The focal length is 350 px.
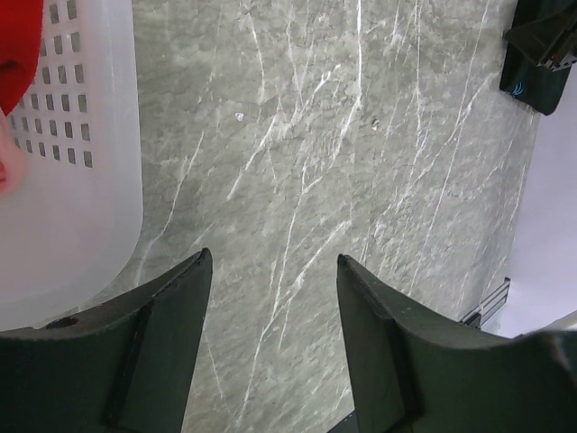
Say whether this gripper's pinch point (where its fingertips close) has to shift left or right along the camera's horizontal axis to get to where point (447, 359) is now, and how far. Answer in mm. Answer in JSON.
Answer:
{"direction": "right", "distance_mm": 28}

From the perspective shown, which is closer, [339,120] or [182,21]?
[182,21]

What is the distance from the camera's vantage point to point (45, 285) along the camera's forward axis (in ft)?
0.42

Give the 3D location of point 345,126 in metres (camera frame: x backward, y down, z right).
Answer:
(-0.360, -0.094, 0.060)

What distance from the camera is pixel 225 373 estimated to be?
0.34 meters

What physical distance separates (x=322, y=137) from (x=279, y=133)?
5.4 centimetres

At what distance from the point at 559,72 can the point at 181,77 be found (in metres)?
0.73

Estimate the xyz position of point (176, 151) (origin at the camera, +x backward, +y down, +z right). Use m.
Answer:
(-0.251, -0.048, -0.079)

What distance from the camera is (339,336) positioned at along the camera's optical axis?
0.45 metres

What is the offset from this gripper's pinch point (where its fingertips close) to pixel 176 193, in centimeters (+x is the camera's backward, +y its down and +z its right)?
(-11.0, -3.6, -7.6)

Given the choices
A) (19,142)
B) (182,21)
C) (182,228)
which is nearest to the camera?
(19,142)

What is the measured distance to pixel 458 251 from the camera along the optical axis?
640 millimetres

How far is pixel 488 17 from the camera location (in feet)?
1.64

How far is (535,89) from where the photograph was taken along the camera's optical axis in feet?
2.05

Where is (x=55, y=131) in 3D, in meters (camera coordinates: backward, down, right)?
(-0.147, -0.037, -0.098)

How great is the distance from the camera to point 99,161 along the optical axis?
0.13 m

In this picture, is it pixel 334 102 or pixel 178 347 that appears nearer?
pixel 178 347

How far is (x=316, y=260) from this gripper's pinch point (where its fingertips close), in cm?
23.8

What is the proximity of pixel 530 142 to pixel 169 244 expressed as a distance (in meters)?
0.81

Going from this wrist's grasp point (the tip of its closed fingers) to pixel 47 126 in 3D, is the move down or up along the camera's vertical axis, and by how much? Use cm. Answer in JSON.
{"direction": "up", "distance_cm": 5.7}

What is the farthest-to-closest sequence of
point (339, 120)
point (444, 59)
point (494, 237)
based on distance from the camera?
point (494, 237) → point (444, 59) → point (339, 120)

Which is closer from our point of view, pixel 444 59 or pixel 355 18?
pixel 355 18

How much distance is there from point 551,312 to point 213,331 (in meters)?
0.92

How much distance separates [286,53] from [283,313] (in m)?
0.25

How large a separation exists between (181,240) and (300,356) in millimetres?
220

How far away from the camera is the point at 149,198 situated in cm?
24.7

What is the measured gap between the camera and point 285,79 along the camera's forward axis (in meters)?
0.30
